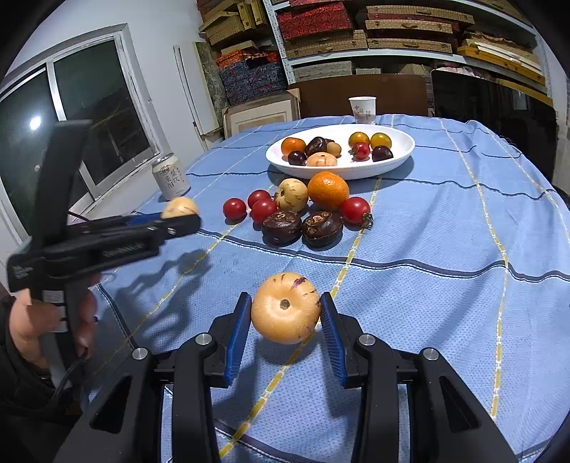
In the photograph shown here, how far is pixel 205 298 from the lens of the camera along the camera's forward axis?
0.195 metres

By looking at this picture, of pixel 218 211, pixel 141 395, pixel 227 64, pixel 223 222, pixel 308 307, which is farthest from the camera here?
pixel 227 64

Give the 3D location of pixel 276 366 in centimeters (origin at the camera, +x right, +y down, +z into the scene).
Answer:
(-0.6, 8.3, 13.1)

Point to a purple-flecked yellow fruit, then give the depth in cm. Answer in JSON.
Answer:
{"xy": [285, 308], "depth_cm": 11.3}

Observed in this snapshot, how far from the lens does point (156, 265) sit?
0.833 feet

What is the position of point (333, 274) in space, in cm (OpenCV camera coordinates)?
(4.0, 2.7, 18.3)

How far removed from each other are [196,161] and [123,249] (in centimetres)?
54.8

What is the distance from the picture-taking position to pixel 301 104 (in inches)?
49.57

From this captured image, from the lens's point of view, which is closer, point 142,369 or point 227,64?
point 142,369

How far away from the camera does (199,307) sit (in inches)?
7.38

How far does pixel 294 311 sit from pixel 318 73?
1547 mm

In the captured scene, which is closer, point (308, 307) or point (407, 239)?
point (308, 307)

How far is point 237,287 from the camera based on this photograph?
198 mm

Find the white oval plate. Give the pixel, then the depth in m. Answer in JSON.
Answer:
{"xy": [392, 162], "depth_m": 0.245}

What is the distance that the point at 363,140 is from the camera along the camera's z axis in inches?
12.85

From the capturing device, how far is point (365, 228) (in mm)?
216

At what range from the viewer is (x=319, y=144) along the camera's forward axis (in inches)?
13.02

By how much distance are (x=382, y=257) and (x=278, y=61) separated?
5.461 ft

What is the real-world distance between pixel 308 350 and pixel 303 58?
5.156 feet
